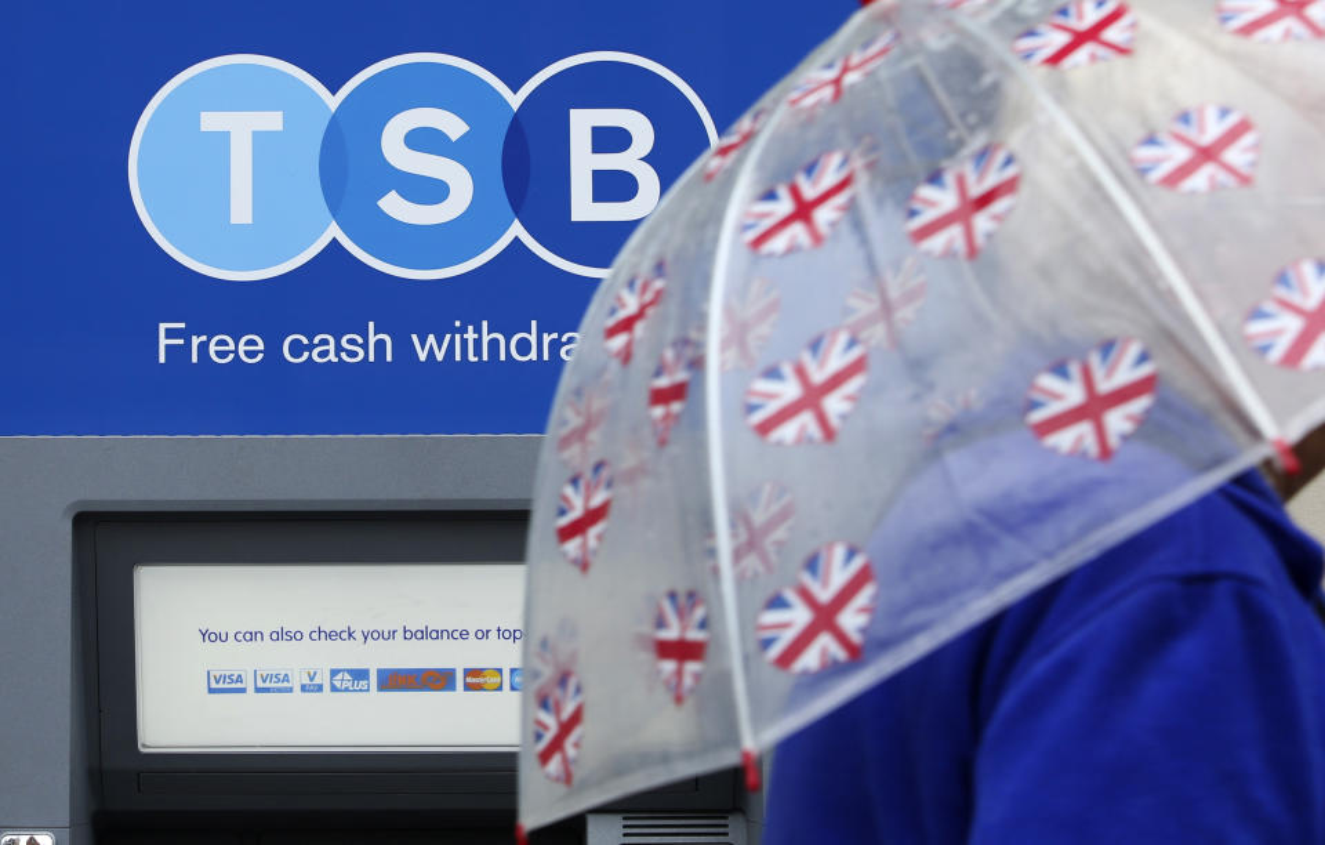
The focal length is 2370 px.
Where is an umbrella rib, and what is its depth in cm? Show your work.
Position in the image: (1147, 243)
Opposite edges: (957, 15), (1284, 450)
Apparent size = sqrt((1284 - 957)**2 + (450 - 15)**2) = 544 px
Physical size ~ 38.0 cm
Distance = focal length * physical size / apparent size = 2370 * 38.0 / 544 = 165.6 cm
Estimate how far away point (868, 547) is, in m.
1.668
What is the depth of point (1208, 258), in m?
1.662
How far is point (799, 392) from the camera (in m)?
1.703
